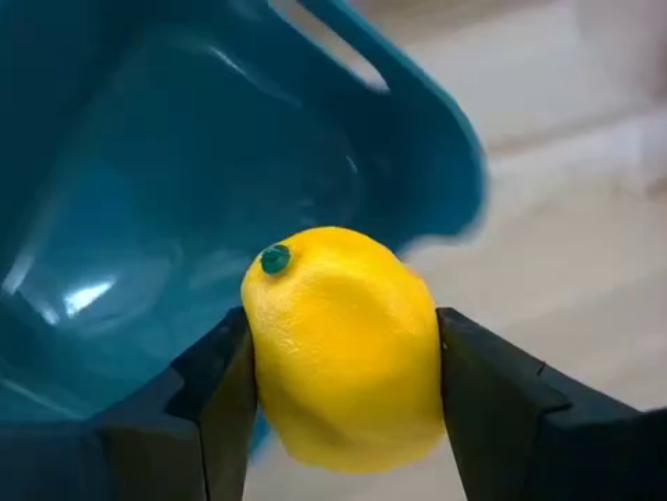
Operator: Quick sanity check: the spot at <303, 478> more than 5 in out from the camera?
A: Yes
B: No
Robot: A
Operator: distance camera the yellow lemon at pixel <342, 345>
A: 3.6 in
B: 7.7 in
Robot: A
Operator: Tell me whether the spot at <431, 405> is closer to the camera than the spot at <134, 89>.
A: Yes
B: No
Robot: A
Operator: Can you tell if the spot at <32, 114> is closer to the camera than the spot at <243, 398>?
A: Yes
B: No
Robot: B
Operator: closest to cam between the spot at <161, 277> and the spot at <179, 473>?
A: the spot at <179, 473>
B: the spot at <161, 277>
Robot: A
Operator: In the actual world, the spot at <243, 398> is how far from the yellow lemon at pixel <342, 345>? Answer in inches.
Robot: 0.9 in.
